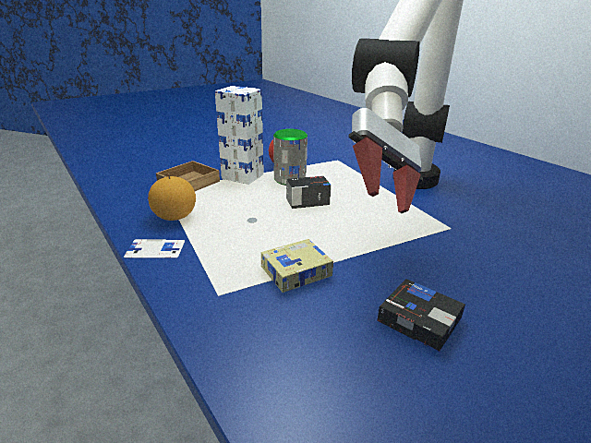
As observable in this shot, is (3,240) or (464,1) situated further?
(3,240)

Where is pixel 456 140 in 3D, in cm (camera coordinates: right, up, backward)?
(48.7, 24.4, -121.1)

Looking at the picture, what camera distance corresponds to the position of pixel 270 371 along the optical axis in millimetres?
449

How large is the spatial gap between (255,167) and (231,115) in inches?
5.00

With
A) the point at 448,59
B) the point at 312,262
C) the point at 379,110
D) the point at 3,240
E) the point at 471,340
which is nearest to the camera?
the point at 471,340

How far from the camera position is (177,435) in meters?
1.260

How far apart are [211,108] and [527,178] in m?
1.078

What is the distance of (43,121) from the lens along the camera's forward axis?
1.314 meters

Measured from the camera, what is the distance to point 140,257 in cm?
63.9

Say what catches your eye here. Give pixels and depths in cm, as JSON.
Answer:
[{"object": "card", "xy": [155, 248], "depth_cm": 66.1}, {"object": "box", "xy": [421, 314], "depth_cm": 49.7}]

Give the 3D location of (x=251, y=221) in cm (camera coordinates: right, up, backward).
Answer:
(-8.2, 0.1, -74.5)

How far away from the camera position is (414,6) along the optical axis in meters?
0.600

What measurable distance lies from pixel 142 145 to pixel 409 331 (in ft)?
3.002

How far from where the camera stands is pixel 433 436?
15.17 inches

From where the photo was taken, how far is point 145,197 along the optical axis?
2.719ft

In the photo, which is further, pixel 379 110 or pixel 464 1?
pixel 464 1

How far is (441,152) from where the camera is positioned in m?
1.112

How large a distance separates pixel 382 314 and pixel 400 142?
0.225 m
